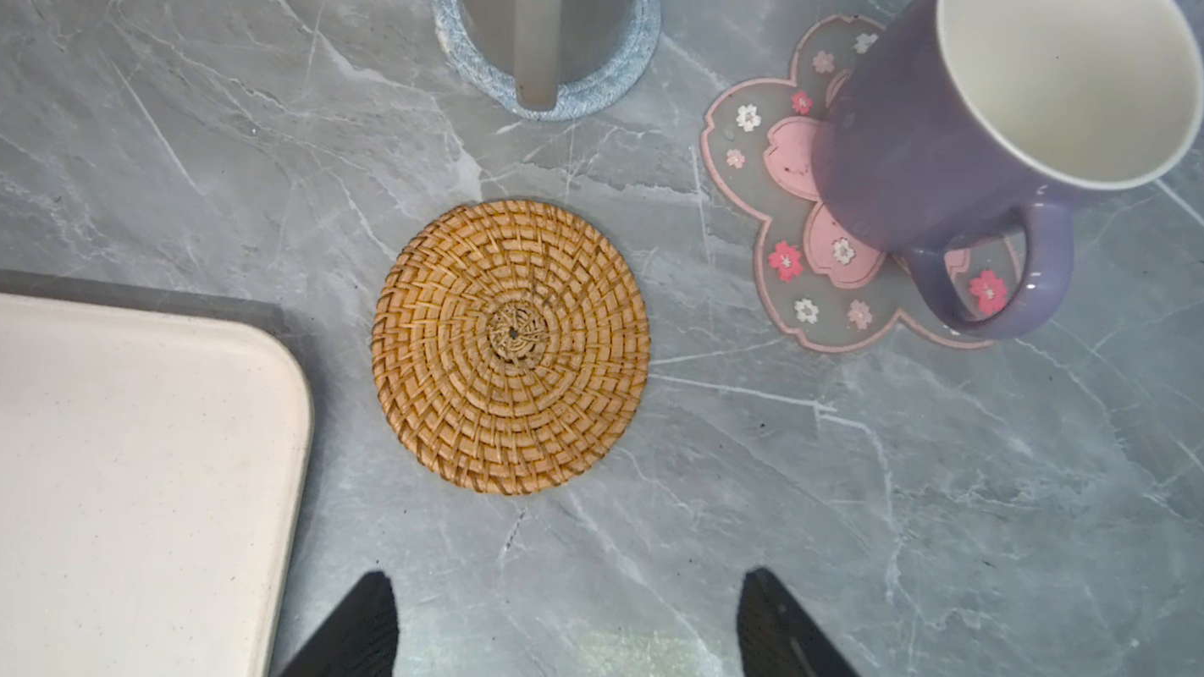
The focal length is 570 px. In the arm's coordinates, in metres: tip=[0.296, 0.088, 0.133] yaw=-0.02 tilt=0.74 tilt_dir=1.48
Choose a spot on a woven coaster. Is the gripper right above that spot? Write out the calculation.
Woven coaster: at (510, 347)
Where the gripper would land: (537, 515)
Offset right in the image ~ -0.011 m
Offset up in the image ~ 0.058 m
Image right, in the arm's axes = (cos(yaw), sin(yaw)) = (cos(-0.02), sin(-0.02)) = (1.000, -0.020)
Image up, in the arm's axes = (-sin(yaw), cos(yaw)) = (0.020, 1.000)
Move = offset right * image right + offset up * image up = -0.011 * (1.000, -0.020) + 0.058 * (0.020, 1.000) = (-0.010, 0.058) m
New position = tip + move = (0.296, 0.088) + (-0.010, 0.058) = (0.286, 0.146) m
Length of the move = sqrt((-0.010)**2 + 0.058**2) = 0.059 m
Lined up (within 0.02 m)? 0.059 >= 0.02, so no
